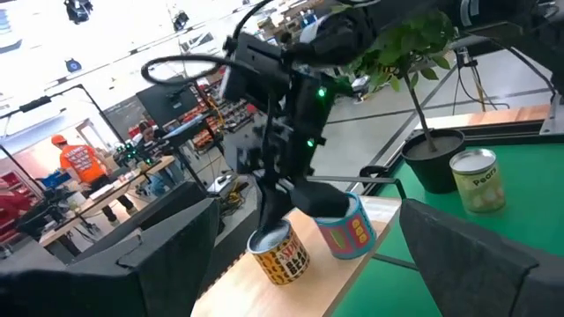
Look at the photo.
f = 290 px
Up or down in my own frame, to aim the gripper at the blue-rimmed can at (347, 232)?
Move down.
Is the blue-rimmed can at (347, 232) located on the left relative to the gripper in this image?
Nope.
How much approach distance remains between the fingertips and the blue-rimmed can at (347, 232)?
Something like 195 millimeters.
